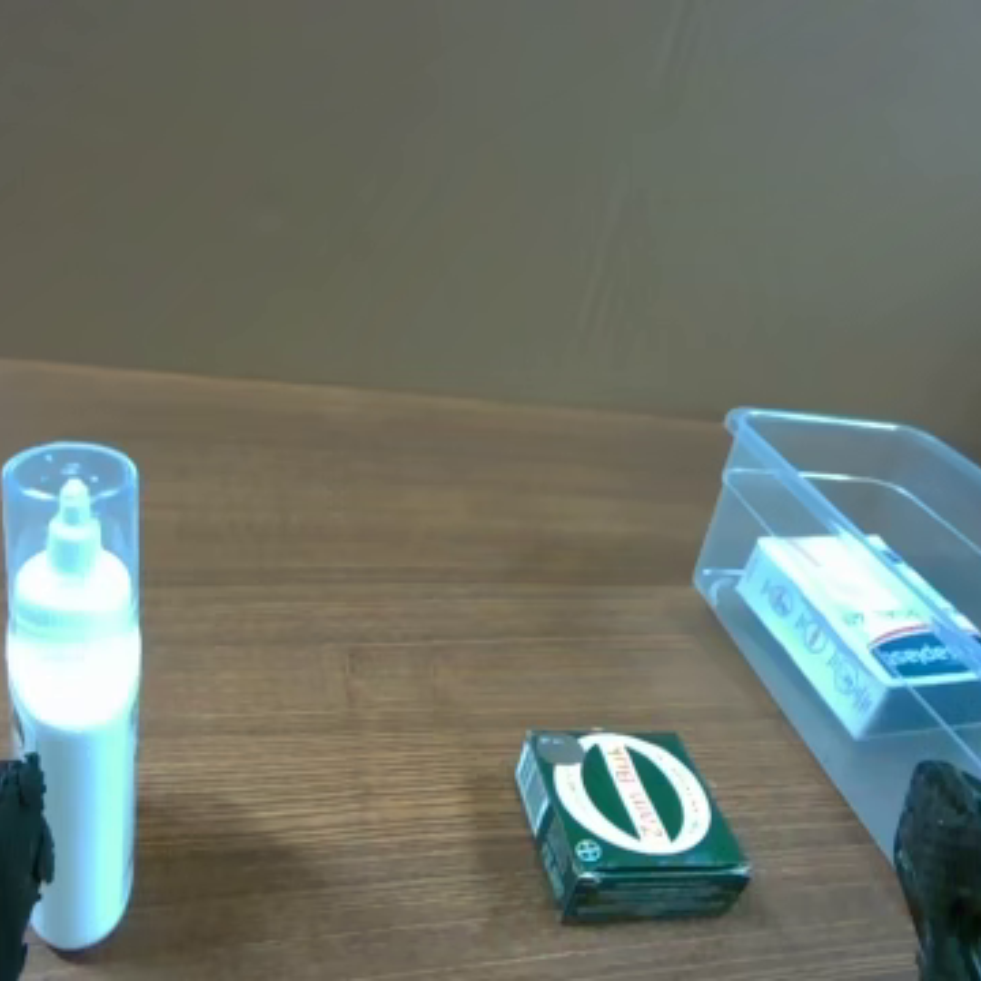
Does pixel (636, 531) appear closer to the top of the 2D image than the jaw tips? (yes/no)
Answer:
Yes.
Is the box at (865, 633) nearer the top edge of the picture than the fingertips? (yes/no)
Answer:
Yes.
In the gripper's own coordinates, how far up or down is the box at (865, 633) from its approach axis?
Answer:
Move the gripper 13.4 cm down.
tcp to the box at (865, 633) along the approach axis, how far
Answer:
Roughly 22.3 cm ahead of the tips.
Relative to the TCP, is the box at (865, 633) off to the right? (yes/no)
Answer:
Yes.
